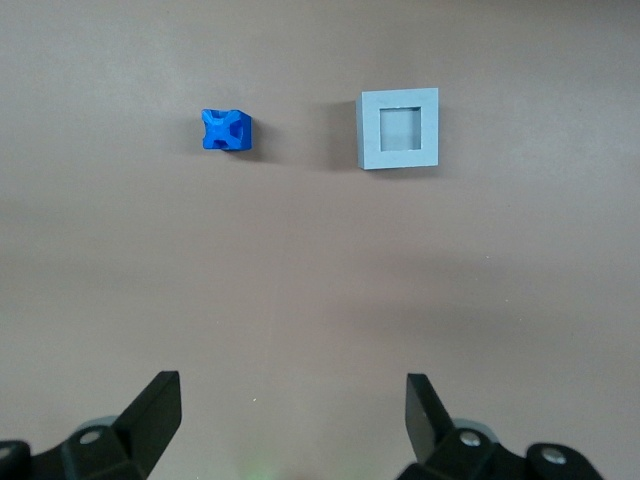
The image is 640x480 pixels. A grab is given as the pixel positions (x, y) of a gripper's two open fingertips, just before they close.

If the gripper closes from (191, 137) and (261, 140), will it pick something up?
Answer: Yes

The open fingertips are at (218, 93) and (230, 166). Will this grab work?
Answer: Yes

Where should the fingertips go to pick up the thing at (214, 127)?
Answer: [[199, 130], [252, 130]]

